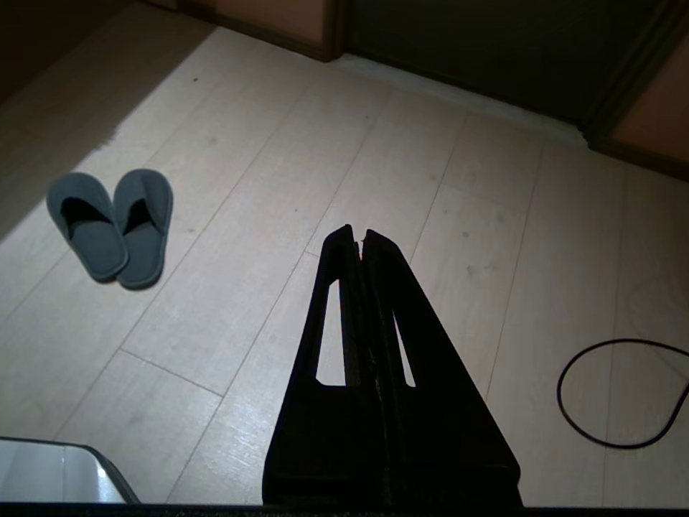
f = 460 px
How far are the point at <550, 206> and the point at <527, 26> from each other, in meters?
Straight line: 0.408 meters.
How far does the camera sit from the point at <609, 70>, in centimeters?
Somewhere near 107.1 centimeters.
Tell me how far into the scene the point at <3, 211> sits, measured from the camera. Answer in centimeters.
Close to 87.5 centimeters.
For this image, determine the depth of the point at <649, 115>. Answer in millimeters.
1057 millimeters from the camera.
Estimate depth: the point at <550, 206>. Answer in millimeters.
The point at <550, 206> sits about 1047 millimeters away.
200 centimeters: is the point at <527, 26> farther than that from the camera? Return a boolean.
false
